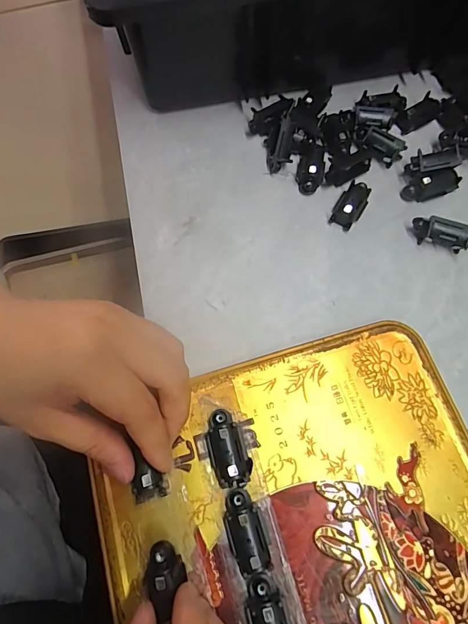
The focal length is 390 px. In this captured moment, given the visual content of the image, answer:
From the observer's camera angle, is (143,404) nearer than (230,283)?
Yes

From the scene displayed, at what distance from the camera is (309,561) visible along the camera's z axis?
0.609 feet

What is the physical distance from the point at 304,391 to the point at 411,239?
0.422 feet

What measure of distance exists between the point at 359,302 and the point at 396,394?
0.196ft

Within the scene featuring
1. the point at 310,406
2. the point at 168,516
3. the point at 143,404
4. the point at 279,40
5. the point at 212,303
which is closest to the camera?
the point at 143,404

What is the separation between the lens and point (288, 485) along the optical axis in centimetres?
19.7

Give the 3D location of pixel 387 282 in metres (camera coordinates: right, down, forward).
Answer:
(0.097, -0.019, 0.248)

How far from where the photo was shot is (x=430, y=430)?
0.676 feet

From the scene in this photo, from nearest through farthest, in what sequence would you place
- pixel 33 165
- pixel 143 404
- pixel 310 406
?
pixel 143 404 < pixel 310 406 < pixel 33 165

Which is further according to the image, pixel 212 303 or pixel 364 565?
pixel 212 303

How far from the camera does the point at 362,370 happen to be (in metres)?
0.217

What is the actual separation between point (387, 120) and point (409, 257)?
0.100 meters

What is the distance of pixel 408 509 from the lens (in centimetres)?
19.3

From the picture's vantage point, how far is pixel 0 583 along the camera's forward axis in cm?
27.2

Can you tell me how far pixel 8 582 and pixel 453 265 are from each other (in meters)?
0.376

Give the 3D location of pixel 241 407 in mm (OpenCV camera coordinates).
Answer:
(4, 51, 209)

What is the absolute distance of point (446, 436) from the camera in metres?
0.205

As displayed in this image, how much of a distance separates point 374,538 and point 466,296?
0.499 ft

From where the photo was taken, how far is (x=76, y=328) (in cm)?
16.1

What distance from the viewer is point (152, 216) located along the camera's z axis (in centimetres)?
26.5

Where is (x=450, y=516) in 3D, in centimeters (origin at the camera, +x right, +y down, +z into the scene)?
(10.6, 10.0, 19.4)

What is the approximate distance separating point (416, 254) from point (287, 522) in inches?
7.08

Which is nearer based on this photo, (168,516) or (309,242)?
(168,516)
